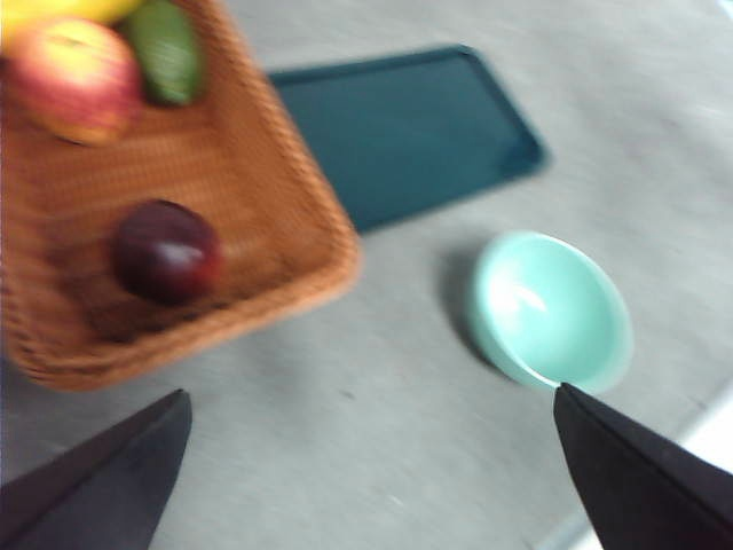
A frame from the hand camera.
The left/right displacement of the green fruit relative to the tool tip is 14.9 centimetres left.
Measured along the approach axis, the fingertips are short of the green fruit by 28.8 centimetres.
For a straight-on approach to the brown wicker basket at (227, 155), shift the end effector 11.3 centimetres left and 1.8 centimetres up.
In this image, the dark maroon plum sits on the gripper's left.
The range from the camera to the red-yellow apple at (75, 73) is 31.0 centimetres.
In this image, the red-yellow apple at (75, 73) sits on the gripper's left.
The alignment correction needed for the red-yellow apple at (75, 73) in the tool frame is 17.9 centimetres left and 7.5 centimetres up.
